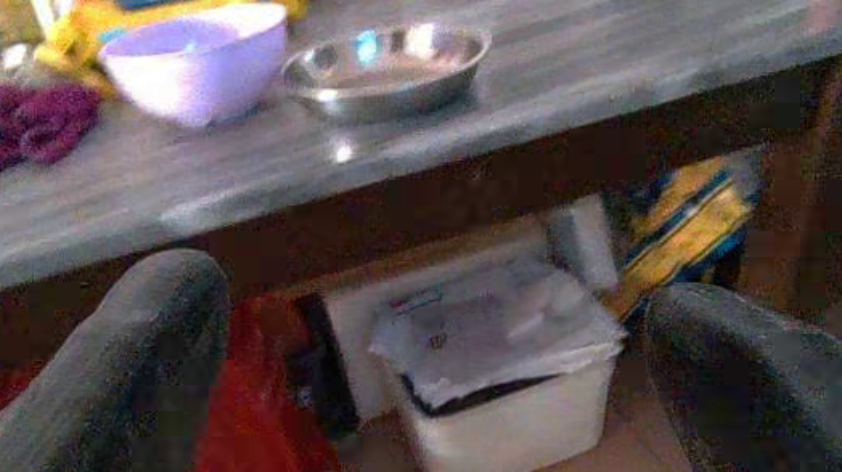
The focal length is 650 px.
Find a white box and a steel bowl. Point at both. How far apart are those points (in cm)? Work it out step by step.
White box: at (487, 445), depth ~ 93.7 cm
Steel bowl: at (373, 76), depth ~ 50.4 cm
Offset across the image ~ 44.2 cm
Depth offset = 93.7 - 50.4 = 43.3 cm
Distance = sqrt(offset across the image**2 + depth offset**2) = sqrt(44.2**2 + 43.3**2) = 61.9 cm
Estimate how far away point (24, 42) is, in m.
0.817
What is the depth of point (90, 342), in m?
0.072
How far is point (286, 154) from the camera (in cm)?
41.9
